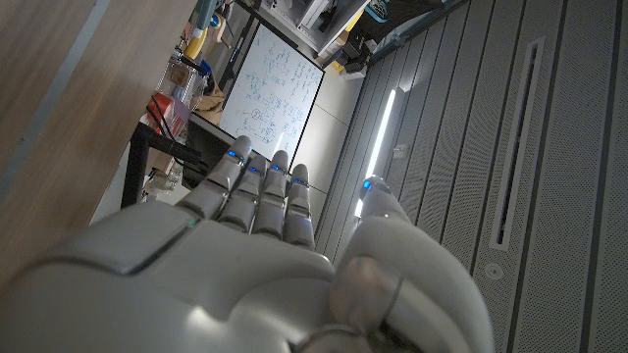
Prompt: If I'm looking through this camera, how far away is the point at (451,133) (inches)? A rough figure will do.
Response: It's 63 inches away.

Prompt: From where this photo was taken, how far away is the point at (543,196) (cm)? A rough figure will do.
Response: Maybe 108 centimetres.

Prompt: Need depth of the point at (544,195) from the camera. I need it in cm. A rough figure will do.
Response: The point at (544,195) sits about 108 centimetres away.

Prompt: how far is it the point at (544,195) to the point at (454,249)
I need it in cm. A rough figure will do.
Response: roughly 49 centimetres

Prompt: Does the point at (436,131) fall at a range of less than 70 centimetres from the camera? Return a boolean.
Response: false

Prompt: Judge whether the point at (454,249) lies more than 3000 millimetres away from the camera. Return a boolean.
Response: false

